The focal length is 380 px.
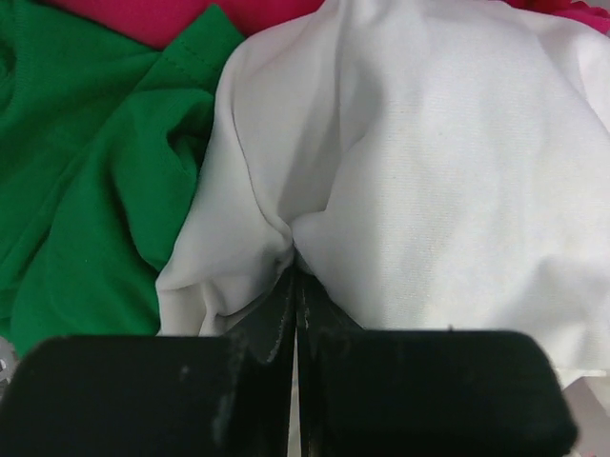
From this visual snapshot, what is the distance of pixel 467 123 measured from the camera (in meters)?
0.114

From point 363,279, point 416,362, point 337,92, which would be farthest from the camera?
point 337,92

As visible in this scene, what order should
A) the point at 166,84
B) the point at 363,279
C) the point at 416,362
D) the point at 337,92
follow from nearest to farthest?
the point at 416,362 < the point at 363,279 < the point at 337,92 < the point at 166,84

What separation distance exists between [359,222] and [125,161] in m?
0.098

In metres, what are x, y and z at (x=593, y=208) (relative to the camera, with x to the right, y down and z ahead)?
(0.097, -0.007, 0.124)

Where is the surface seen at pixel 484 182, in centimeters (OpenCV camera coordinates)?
(5.5, -1.5, 11.4)

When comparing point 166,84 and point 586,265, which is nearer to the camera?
point 586,265

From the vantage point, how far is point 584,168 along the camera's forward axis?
0.123m

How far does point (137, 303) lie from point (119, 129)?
0.072 m

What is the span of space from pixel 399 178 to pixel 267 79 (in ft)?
0.201

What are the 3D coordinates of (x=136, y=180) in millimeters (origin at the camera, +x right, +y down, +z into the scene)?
(-65, -19, 144)

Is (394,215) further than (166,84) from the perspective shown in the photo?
No

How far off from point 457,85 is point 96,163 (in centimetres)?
13.7

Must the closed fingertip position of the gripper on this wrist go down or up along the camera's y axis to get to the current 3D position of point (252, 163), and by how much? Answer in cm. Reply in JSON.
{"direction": "up", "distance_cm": 4.3}

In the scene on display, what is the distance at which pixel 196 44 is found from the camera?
0.148 metres

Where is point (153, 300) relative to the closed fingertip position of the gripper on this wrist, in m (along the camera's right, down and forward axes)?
(-0.062, 0.012, 0.010)

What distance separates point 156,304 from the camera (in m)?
0.159

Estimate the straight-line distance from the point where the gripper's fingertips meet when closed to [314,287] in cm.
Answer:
3.1

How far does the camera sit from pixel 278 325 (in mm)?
89

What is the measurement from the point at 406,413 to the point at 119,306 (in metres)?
0.155

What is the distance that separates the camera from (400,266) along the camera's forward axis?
0.104m

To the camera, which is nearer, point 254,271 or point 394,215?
point 394,215

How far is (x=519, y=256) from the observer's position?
4.74 inches

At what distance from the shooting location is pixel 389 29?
0.117 meters

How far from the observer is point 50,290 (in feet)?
0.517

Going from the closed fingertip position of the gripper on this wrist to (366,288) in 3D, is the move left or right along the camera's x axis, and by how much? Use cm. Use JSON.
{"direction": "right", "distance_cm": 2.0}
